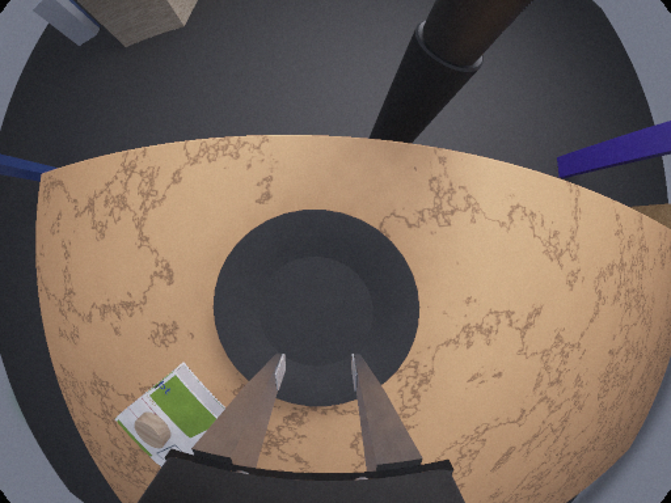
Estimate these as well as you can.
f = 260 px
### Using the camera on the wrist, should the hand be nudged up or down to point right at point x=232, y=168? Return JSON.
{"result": "up"}

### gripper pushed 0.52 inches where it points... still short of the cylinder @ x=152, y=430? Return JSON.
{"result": true}

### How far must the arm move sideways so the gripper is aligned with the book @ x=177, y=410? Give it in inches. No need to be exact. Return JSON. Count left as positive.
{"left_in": 7}

